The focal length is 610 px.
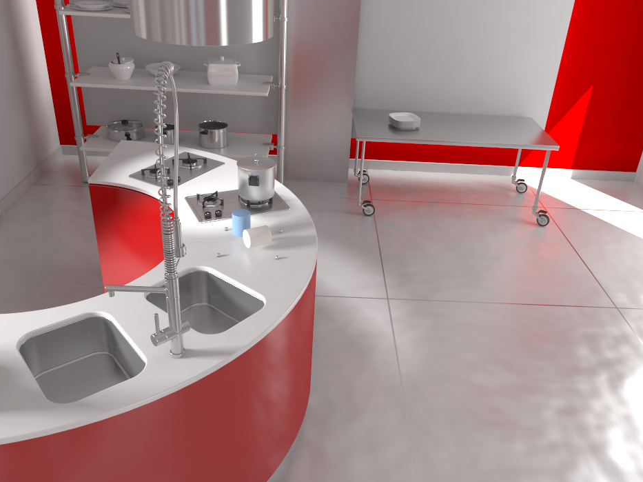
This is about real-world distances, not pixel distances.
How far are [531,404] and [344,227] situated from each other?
2.08m

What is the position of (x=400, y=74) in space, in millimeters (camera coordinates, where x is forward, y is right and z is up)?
(5124, 659, 1399)

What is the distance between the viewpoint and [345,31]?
192 inches

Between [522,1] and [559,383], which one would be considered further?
[522,1]

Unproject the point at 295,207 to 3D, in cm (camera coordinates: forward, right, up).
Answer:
(303, -13, 17)

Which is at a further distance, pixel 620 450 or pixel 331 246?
pixel 331 246

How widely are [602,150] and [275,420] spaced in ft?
15.3

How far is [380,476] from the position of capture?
270 cm

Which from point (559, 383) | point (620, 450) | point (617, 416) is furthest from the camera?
point (559, 383)

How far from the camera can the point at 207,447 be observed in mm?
2103

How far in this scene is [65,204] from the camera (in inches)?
192

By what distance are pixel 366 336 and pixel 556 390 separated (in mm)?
1069

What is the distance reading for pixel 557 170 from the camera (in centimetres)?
584

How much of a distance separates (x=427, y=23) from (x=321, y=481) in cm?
370

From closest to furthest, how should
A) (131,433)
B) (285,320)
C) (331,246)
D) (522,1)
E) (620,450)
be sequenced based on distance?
(131,433), (285,320), (620,450), (331,246), (522,1)

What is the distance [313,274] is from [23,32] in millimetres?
3815

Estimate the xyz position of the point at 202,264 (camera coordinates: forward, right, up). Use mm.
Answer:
(2515, -489, -96)

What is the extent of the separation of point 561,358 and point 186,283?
2.21 metres

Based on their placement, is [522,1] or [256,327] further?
[522,1]

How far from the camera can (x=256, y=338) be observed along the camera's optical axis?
2112mm

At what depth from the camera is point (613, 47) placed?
530 centimetres

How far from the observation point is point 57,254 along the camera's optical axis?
4205mm

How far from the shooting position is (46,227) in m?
4.54
